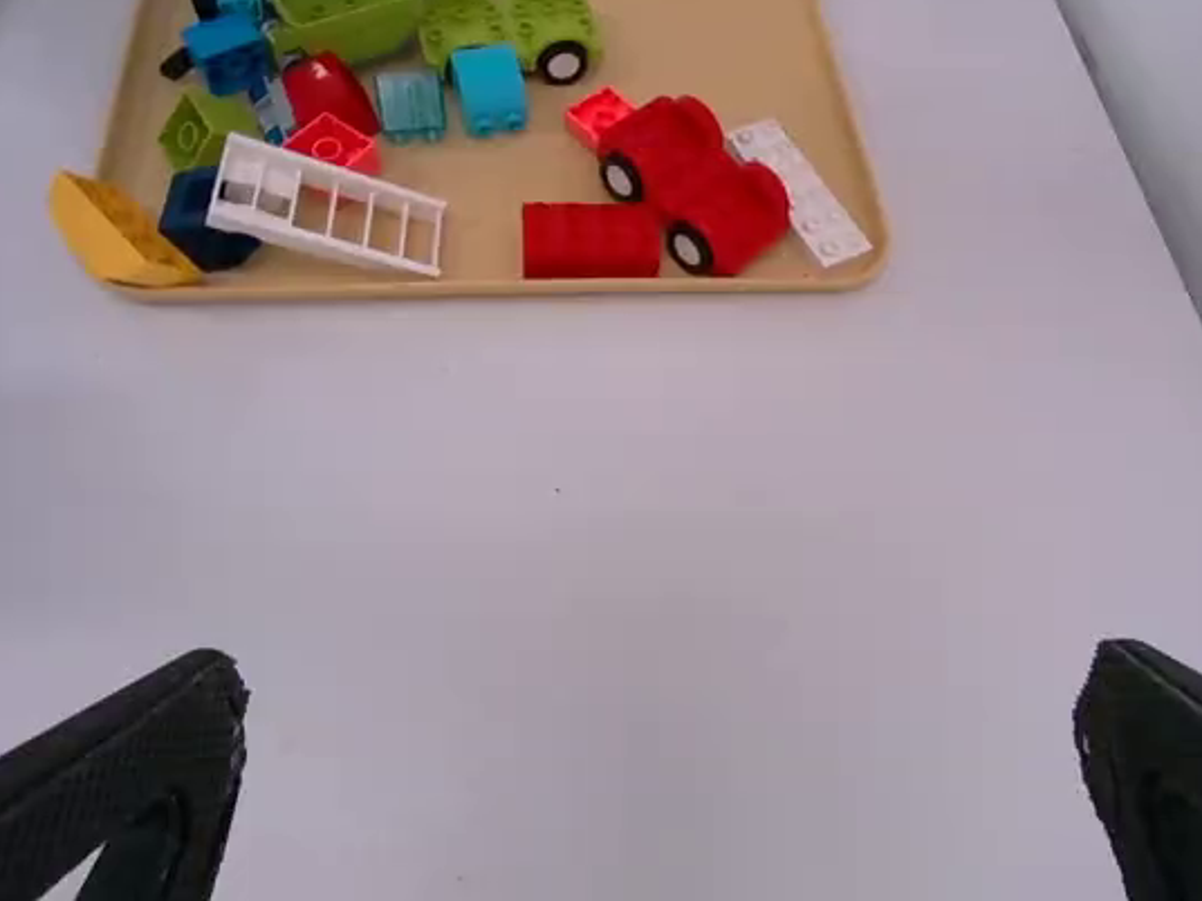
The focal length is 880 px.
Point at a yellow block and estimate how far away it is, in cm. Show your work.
Pixel: (124, 234)
Opposite edges: (55, 175), (160, 289)
Size in the image = sqrt((160 - 55)^2 + (289 - 175)^2) = 155 px
Real size: about 6.3 cm
Distance from the camera = focal length * real size / size in the image = 880 * 6.3 / 155 = 35.8 cm
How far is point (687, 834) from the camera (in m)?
0.31
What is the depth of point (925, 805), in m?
0.33
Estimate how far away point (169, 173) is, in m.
0.41
